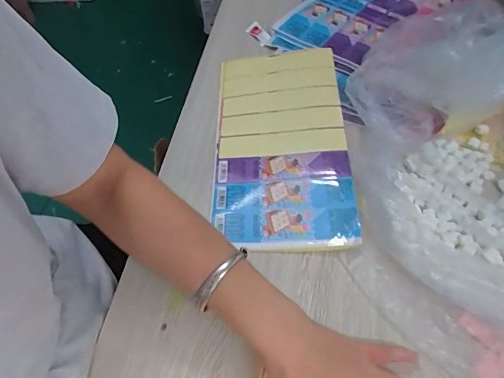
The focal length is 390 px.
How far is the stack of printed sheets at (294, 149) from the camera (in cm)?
52.1
